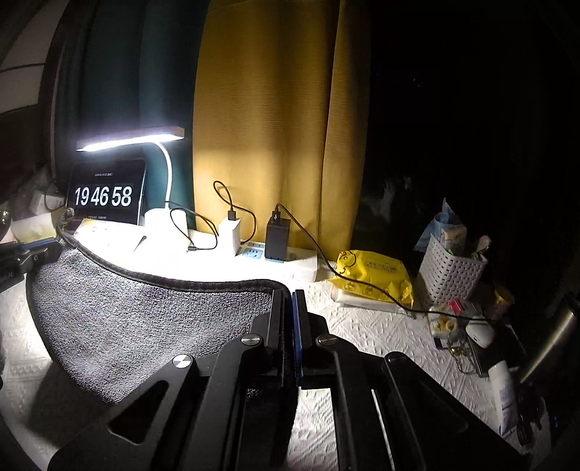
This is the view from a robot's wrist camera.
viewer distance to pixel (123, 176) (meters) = 0.406
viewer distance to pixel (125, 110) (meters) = 0.383
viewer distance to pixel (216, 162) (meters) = 0.397
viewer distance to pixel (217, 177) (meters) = 0.412
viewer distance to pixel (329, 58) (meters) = 0.260
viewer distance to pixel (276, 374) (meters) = 0.066
